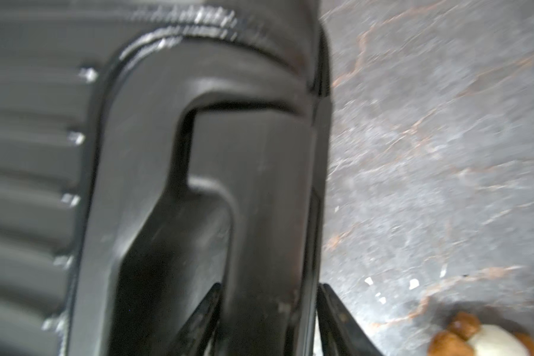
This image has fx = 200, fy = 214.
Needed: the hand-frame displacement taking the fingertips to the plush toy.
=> Right 0.192 meters, down 0.133 meters and forward 0.050 meters.
